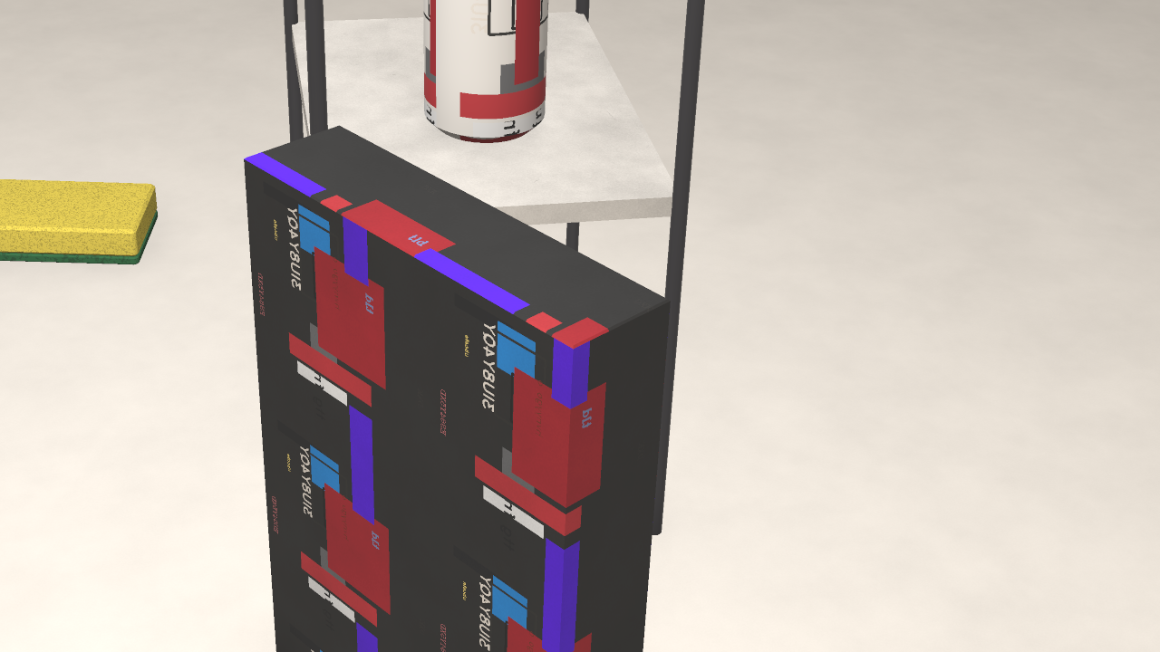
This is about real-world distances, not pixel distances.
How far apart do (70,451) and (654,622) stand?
360 millimetres

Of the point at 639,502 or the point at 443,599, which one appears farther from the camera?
the point at 443,599

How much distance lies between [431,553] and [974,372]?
1.674 ft

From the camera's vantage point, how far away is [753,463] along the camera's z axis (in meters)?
1.04

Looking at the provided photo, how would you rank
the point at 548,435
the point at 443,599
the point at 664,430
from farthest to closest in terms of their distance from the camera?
the point at 664,430 > the point at 443,599 > the point at 548,435

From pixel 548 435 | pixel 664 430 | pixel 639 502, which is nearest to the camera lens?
pixel 548 435

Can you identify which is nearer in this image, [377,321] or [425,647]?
[377,321]

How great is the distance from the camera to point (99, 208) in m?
1.22

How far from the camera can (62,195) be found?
123.2 centimetres

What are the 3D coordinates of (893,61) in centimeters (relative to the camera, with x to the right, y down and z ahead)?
(27.8, -23.5, 156.6)

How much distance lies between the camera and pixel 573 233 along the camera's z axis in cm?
115.1

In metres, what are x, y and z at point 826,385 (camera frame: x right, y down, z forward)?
(0.155, 0.037, 1.113)

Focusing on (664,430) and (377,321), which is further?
(664,430)

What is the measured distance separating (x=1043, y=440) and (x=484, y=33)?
439mm

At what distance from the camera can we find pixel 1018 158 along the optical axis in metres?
1.41

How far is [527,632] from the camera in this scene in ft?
2.31

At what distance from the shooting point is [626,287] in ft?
2.15

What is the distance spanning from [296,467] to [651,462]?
0.626 ft

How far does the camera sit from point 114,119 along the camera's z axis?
1.40 m

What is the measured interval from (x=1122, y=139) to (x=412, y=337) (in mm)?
925

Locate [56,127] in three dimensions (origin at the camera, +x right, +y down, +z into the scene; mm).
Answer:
(-410, -156, 1384)

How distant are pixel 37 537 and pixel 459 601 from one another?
0.33 m

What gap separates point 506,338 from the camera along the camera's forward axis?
0.65m
